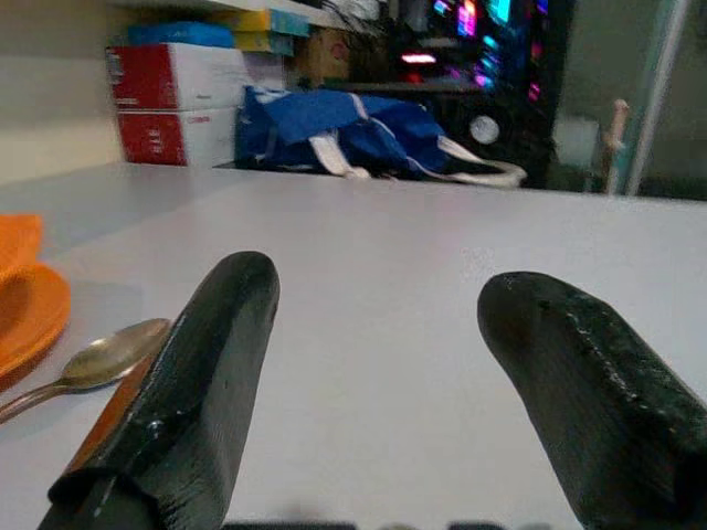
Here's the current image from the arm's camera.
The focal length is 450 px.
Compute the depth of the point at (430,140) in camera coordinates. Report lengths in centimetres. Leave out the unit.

81.5

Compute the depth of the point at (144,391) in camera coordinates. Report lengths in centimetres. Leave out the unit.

5.9

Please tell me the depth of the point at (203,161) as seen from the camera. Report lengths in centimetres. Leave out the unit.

84.7

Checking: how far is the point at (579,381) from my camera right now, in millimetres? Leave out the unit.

69

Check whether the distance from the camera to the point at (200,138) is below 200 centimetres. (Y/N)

Y

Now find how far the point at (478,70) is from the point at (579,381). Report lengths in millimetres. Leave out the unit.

1209

